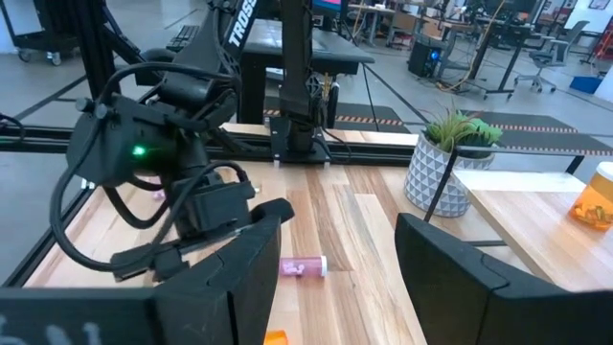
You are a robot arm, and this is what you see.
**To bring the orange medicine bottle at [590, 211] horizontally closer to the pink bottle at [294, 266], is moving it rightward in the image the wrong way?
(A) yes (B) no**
A

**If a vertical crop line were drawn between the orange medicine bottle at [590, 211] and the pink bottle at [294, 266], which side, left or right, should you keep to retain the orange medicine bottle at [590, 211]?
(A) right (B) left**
A

